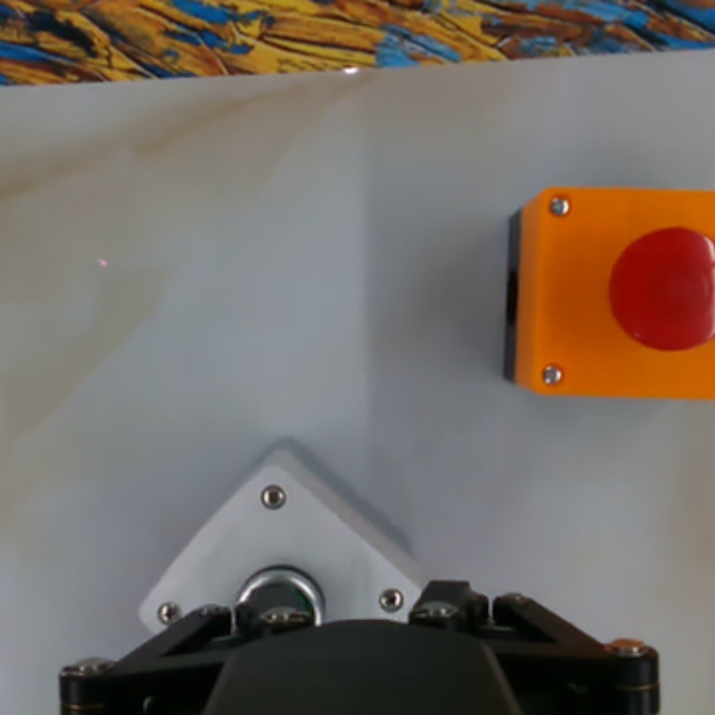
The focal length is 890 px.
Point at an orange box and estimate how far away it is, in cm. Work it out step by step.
Position in the image: (598, 306)
Opposite edges: (633, 397), (638, 188)
Size in the image = √((638 − 633)² + (397 − 188)²) = 209 px
Actual size ≈ 7.2 cm
Depth = focal length × actual size ÷ size in the image = 890 × 7.2 ÷ 209 = 30.7 cm
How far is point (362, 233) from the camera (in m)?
0.371
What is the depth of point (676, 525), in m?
0.378
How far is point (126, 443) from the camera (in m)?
0.372
